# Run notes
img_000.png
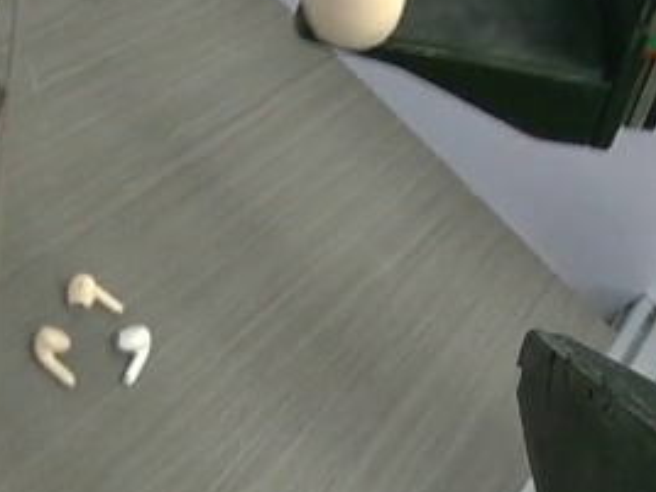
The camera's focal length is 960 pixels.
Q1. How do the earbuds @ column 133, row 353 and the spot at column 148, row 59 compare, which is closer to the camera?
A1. the earbuds @ column 133, row 353

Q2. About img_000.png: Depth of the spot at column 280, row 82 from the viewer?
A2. approx. 69.0 cm

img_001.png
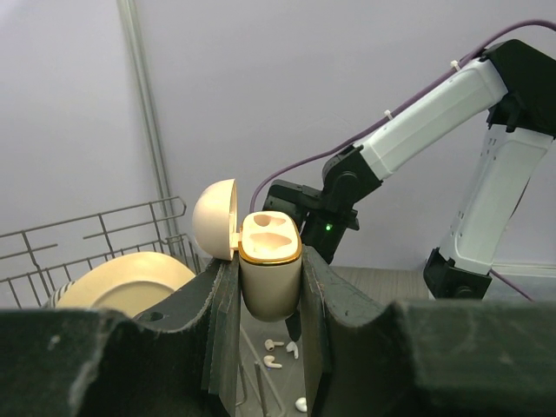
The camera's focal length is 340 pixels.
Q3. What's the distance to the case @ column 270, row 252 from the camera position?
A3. approx. 11.7 cm

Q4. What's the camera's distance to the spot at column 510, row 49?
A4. approx. 37.0 cm

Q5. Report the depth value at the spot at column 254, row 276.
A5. approx. 11.6 cm

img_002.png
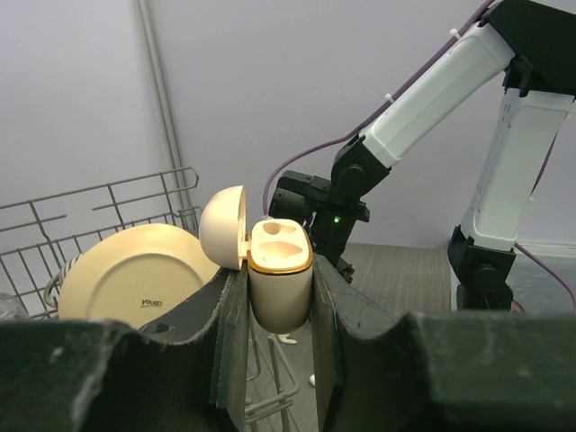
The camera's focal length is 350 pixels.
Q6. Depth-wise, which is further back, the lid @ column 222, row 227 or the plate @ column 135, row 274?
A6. the plate

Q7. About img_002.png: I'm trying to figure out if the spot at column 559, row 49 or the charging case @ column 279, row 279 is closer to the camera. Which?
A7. the charging case @ column 279, row 279

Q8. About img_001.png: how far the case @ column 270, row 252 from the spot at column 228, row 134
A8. approx. 82.2 cm

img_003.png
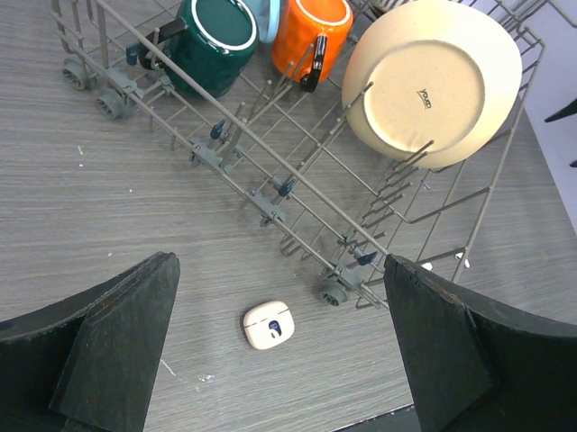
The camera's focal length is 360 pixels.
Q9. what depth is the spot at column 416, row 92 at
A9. approx. 40.7 cm

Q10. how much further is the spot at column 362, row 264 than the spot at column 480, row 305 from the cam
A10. approx. 24.3 cm

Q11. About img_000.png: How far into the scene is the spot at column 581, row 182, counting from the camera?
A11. approx. 74.4 cm

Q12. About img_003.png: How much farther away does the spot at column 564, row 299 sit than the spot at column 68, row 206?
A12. approx. 26.3 cm

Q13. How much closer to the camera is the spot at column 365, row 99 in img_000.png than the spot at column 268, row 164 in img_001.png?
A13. 15.6 cm

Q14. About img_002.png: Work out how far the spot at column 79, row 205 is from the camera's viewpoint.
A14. approx. 75.7 cm

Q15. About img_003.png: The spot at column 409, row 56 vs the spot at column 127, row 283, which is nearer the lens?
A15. the spot at column 127, row 283

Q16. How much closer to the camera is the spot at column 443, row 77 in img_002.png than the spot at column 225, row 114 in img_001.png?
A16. 49.8 cm

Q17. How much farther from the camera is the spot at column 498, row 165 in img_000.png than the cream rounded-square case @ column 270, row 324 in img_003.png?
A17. 40.2 cm

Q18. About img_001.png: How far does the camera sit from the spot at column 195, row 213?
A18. approx. 11.8 cm

